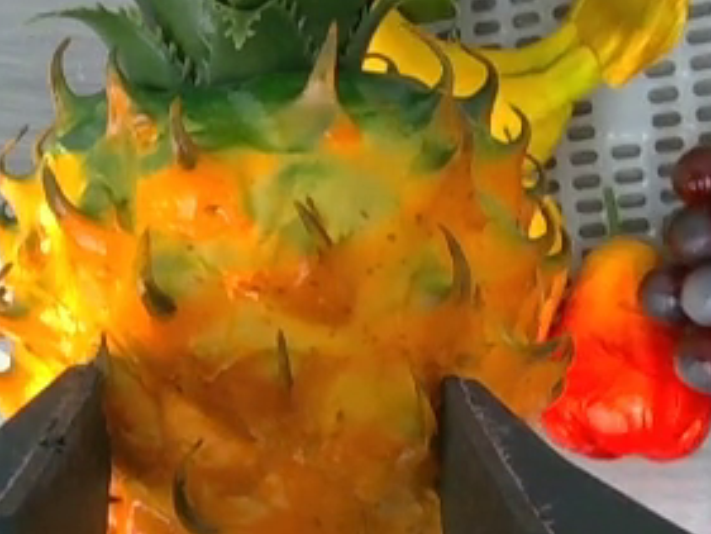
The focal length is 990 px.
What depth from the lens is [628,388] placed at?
334 millimetres

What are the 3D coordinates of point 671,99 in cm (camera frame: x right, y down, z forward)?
(11.8, -6.3, 37.8)

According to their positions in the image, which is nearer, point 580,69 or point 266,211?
point 266,211

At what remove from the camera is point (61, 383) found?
0.13 metres

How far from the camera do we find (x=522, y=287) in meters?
0.15

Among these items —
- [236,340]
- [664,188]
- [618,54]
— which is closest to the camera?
[236,340]

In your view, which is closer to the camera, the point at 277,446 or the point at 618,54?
the point at 277,446

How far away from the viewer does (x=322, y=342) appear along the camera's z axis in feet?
0.43

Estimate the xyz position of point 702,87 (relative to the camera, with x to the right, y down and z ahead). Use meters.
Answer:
(0.129, -0.067, 0.378)

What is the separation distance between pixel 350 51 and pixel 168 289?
4.5cm

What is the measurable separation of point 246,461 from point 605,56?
0.851 feet

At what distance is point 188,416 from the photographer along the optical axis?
0.13m

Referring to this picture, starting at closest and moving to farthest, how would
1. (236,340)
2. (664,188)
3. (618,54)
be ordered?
1. (236,340)
2. (618,54)
3. (664,188)

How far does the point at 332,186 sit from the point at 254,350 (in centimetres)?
2.4

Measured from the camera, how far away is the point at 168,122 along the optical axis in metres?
0.14

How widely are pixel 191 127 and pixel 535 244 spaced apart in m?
0.05

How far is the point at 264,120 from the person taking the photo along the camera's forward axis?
13.4cm

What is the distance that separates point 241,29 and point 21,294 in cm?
5.2

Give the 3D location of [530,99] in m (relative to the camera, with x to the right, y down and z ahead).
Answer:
(0.060, -0.058, 0.349)

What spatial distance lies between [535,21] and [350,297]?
29.1 cm

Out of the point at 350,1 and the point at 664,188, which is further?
the point at 664,188

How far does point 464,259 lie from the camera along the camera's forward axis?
13.9cm

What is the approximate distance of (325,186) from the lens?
13.3cm
